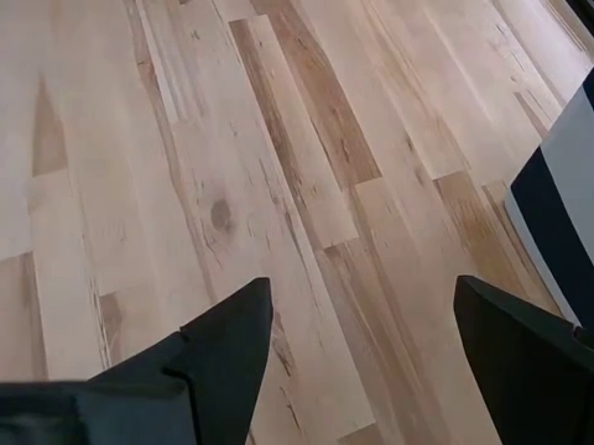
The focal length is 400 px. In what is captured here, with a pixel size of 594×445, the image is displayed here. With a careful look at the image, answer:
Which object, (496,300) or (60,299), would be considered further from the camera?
(60,299)

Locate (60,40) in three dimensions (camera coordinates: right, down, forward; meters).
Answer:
(-0.248, -0.192, 0.442)

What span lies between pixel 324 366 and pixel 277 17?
1.236 feet

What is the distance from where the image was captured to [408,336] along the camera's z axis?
1.077 feet

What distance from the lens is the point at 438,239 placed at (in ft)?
1.18

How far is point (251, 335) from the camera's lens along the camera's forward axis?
8.6cm

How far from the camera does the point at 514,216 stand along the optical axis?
14.30 inches

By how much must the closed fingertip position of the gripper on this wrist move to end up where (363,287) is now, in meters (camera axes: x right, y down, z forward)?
(0.038, 0.038, 0.236)

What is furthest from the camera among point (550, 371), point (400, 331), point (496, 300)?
point (400, 331)

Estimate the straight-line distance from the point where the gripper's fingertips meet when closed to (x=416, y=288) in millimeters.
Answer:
253

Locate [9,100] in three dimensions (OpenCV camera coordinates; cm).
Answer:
(-27.9, -11.9, 41.4)

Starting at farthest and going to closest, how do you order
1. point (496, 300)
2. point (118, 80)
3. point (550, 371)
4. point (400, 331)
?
1. point (118, 80)
2. point (400, 331)
3. point (496, 300)
4. point (550, 371)

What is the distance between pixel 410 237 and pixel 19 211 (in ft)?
1.14

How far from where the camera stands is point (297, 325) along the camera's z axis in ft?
1.09

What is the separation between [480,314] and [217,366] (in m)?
0.06

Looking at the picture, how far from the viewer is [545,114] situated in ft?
1.36

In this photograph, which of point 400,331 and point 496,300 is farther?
point 400,331

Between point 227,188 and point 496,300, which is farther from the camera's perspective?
point 227,188

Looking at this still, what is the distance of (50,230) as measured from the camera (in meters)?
0.36

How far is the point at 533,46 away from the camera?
44.8 centimetres

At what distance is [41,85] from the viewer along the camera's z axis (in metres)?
0.42

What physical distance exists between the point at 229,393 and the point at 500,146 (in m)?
0.41

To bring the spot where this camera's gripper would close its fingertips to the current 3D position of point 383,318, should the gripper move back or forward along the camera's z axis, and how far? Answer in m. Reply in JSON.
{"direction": "forward", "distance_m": 0.226}

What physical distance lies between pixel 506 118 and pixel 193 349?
442 mm

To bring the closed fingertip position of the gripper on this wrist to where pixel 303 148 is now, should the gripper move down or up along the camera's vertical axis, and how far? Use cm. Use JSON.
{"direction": "up", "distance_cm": 9.1}

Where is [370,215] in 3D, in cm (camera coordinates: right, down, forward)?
(6.9, -0.6, 36.9)

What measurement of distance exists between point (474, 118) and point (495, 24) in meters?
0.14
